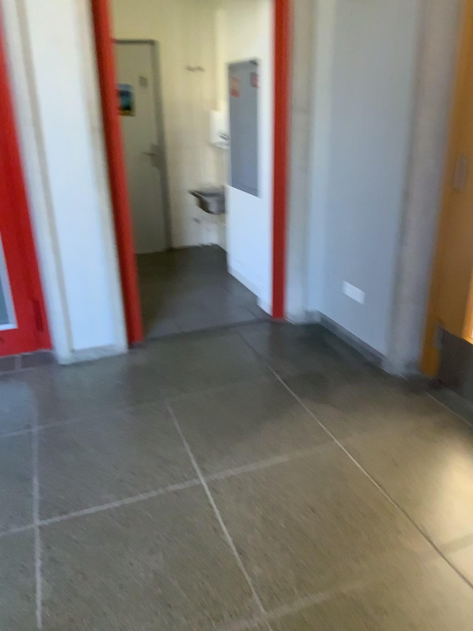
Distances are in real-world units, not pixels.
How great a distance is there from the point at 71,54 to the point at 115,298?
55.8 inches

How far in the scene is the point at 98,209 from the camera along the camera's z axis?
10.4 feet

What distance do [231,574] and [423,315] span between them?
1.79 metres

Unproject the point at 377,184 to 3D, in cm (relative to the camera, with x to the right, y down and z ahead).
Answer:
(79, -69, 293)

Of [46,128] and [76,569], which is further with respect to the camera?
[46,128]

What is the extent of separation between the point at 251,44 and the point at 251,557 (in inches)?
128

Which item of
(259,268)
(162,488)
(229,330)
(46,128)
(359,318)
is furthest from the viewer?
(259,268)

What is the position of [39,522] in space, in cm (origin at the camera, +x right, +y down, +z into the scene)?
(-76, 83, 203)

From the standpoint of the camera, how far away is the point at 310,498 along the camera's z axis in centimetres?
212

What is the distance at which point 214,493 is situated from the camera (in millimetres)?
2162

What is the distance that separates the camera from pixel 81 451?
2441 millimetres

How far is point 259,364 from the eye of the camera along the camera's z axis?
3.20 meters

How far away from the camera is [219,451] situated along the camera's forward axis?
95.2 inches

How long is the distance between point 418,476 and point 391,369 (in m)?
0.93

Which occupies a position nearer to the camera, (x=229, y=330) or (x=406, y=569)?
(x=406, y=569)

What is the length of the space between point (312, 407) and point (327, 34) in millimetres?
2170

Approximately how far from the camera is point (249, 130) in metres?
3.89

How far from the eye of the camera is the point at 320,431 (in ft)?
8.34

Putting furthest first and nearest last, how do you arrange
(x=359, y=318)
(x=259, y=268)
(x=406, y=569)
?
(x=259, y=268) → (x=359, y=318) → (x=406, y=569)

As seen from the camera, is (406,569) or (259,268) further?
(259,268)

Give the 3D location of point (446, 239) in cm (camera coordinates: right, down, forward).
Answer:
(108, -36, 269)

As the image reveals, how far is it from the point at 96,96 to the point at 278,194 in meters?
1.28

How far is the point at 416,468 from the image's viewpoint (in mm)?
2270
